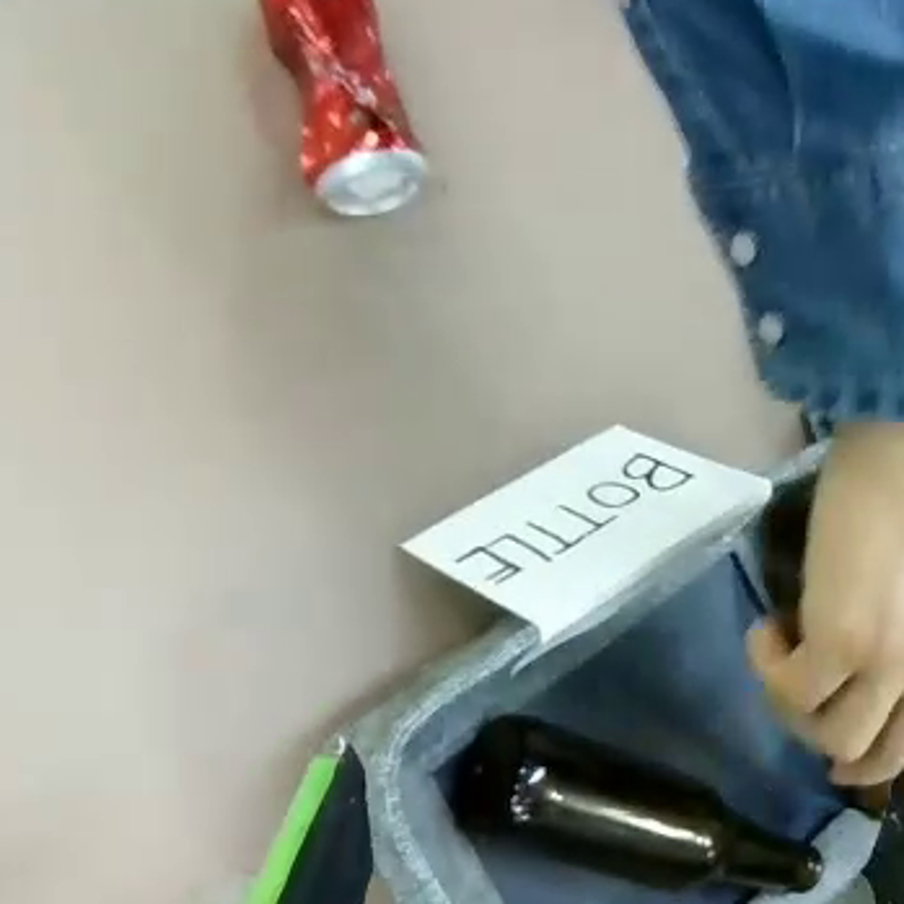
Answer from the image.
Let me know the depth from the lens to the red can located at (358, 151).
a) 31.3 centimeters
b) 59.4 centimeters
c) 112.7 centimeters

a

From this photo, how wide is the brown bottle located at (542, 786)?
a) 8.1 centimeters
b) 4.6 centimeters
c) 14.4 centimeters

b

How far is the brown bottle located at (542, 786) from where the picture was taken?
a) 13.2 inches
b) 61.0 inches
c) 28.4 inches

a

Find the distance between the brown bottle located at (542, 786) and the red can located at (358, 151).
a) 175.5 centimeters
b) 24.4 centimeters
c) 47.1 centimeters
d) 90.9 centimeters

b

